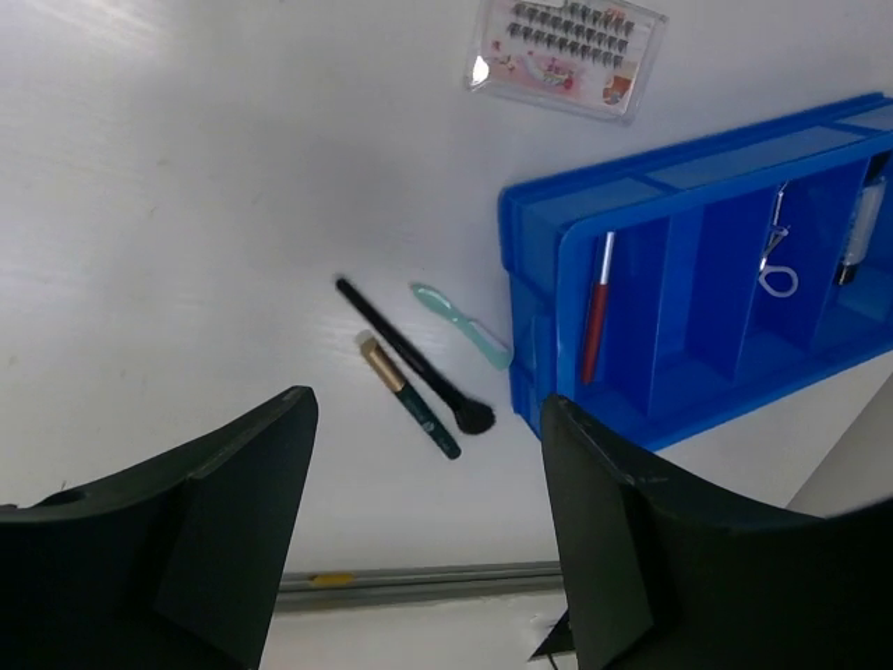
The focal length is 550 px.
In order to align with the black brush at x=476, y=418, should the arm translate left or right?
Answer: The answer is right.
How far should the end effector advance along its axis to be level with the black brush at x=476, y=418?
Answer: The black brush at x=476, y=418 is 0.140 m ahead.
